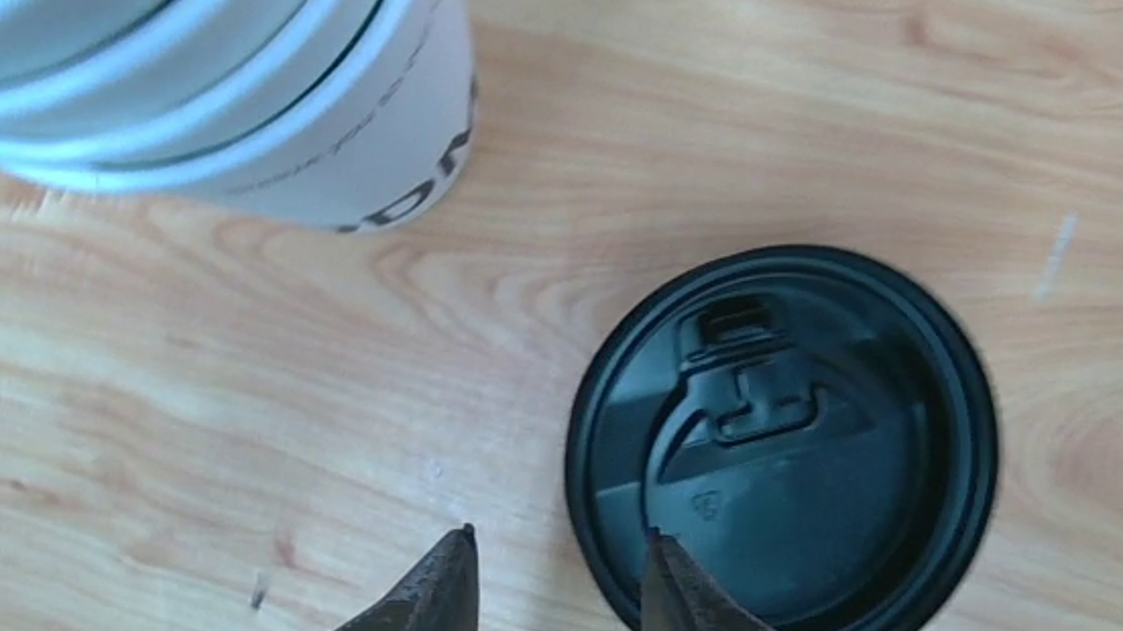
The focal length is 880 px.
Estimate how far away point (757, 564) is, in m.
0.195
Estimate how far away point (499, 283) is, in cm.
22.6
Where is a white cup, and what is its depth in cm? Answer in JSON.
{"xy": [283, 70], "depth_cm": 10.3}
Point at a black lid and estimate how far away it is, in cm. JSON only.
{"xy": [782, 420], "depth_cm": 18.9}
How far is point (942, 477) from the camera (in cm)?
18.8
